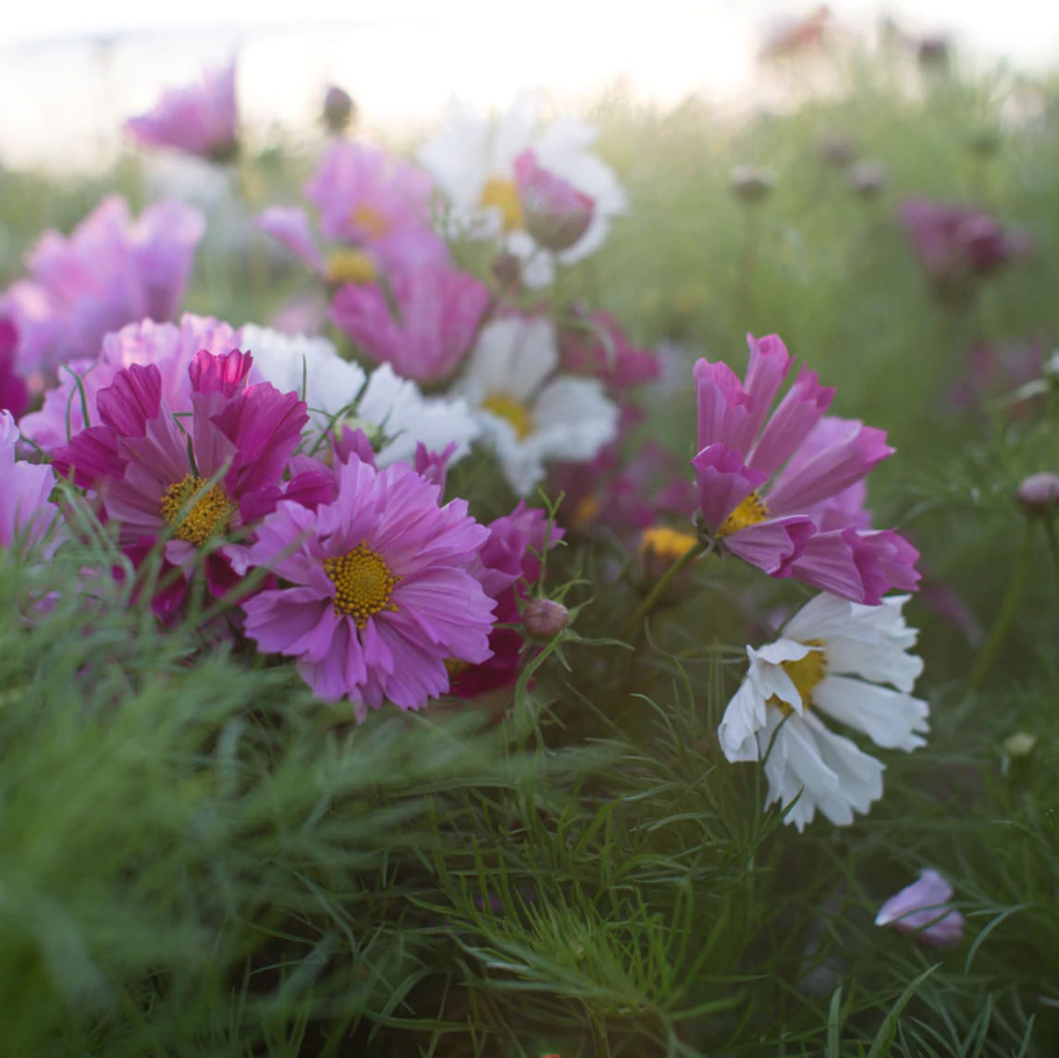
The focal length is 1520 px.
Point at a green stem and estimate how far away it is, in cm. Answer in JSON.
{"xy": [1004, 610], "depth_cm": 48.1}
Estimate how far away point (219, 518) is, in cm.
35.7
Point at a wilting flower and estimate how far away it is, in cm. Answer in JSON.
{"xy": [797, 479], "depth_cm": 40.4}
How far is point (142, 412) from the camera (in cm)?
35.4
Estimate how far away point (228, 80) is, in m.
0.562
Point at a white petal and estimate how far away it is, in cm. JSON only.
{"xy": [875, 712], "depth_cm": 40.5}
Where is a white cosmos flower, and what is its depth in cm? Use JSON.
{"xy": [360, 399], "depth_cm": 42.4}
